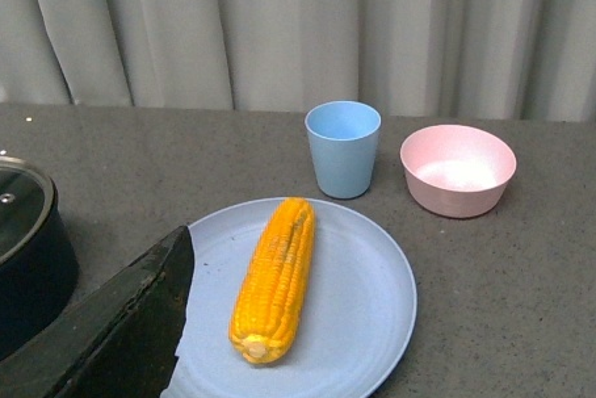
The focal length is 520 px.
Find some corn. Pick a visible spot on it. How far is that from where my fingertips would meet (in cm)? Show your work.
Where the fingertips would meet: pixel (396, 239), depth ≈ 10.0 cm
Corn: pixel (268, 305), depth ≈ 37.3 cm
Forward = object depth − fingertip depth = 37.3 − 10.0 = 27.3 cm
Right of the fingertips ≈ -7.0 cm
Down from the fingertips ≈ 10.9 cm
Total distance = √(forward² + right² + down²) = √(27.3² + (-7.0)² + 10.9²) = 30.2 cm
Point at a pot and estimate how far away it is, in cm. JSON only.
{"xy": [5, 263], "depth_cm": 36.4}
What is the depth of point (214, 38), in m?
0.67
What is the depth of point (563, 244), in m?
0.50
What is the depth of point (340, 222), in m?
0.50
